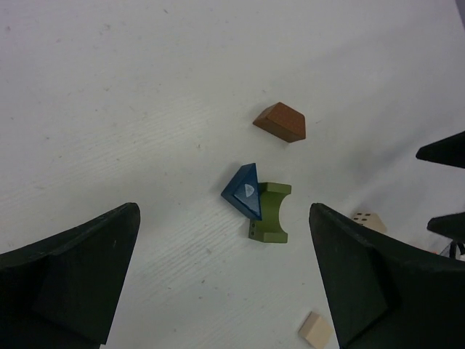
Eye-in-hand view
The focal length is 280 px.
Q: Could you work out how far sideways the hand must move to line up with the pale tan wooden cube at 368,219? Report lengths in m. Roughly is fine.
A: 0.17 right
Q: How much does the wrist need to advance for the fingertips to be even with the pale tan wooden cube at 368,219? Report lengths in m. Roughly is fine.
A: 0.11
